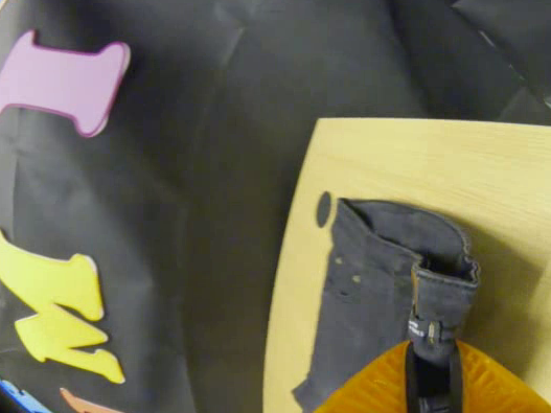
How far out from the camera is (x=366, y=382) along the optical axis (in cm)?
10.1

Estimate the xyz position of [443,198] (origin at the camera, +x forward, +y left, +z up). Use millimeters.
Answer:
(250, -137, 8)

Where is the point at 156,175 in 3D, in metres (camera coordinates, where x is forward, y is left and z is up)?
(0.550, 0.212, 0.056)

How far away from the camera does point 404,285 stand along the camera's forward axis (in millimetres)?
248

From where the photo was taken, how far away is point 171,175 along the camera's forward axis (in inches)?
22.01

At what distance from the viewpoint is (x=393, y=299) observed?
0.258 metres

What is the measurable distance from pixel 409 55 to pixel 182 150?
45.2cm

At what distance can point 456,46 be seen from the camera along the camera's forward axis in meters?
0.573

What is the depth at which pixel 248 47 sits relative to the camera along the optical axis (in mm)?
533

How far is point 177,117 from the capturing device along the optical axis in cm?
54.1

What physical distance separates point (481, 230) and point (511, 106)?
0.754 metres

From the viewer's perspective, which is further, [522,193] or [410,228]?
[410,228]

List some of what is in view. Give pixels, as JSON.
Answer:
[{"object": "waist", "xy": [369, 290]}]

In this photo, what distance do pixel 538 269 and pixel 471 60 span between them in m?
0.670

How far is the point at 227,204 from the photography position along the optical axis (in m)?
0.601

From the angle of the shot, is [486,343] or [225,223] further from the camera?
[225,223]

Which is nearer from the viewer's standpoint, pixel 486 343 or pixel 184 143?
pixel 486 343

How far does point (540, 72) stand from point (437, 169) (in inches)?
26.52
